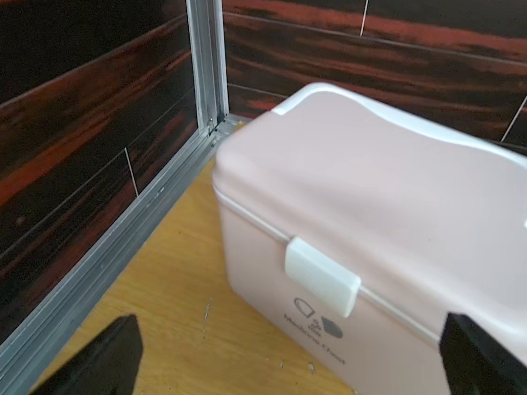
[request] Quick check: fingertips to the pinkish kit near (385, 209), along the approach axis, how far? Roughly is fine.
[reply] approximately 9 cm
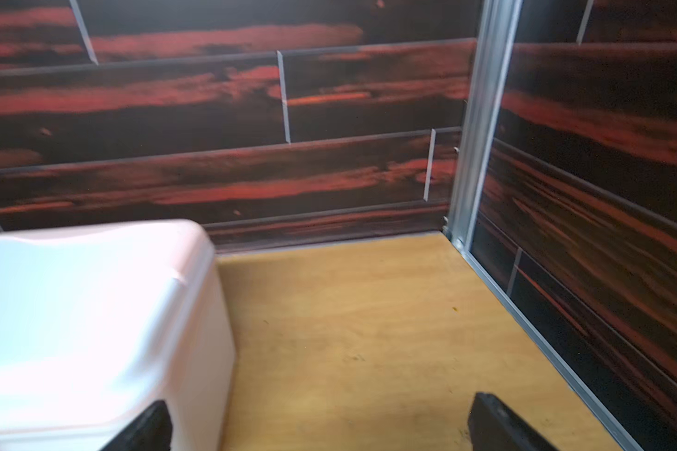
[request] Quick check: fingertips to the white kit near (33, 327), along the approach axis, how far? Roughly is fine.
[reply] approximately 7 cm
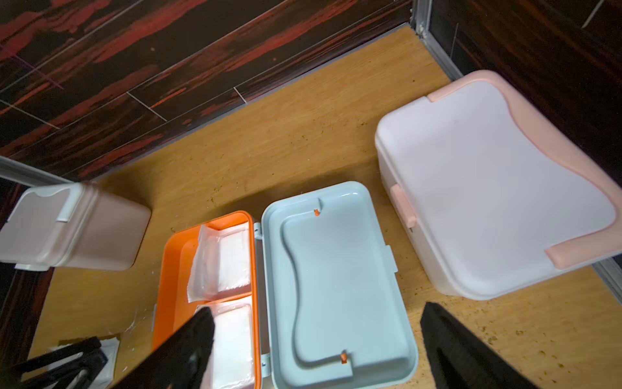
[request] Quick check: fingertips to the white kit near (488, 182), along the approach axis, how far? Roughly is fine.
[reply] approximately 13 cm
